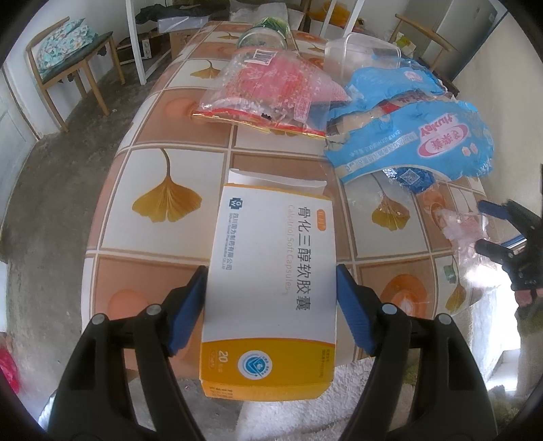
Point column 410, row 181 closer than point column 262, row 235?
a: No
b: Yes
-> a: No
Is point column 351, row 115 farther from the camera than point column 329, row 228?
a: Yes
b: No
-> a: Yes
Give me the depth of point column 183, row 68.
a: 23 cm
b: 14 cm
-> a: 23 cm
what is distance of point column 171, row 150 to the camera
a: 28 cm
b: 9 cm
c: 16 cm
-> c: 16 cm
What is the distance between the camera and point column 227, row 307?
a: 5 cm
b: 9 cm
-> b: 9 cm
